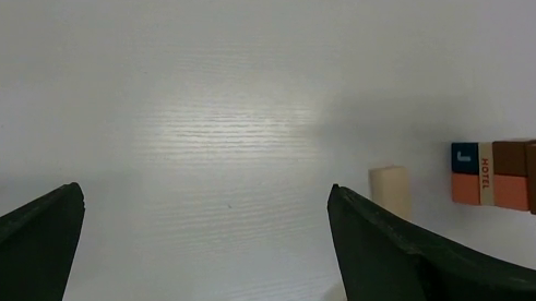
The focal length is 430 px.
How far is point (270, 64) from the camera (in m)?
0.365
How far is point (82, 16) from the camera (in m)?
0.315
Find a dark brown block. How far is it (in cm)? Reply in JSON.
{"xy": [509, 152], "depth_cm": 37.4}
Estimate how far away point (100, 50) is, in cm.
32.0
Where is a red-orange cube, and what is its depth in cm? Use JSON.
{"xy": [465, 184], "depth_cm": 41.8}
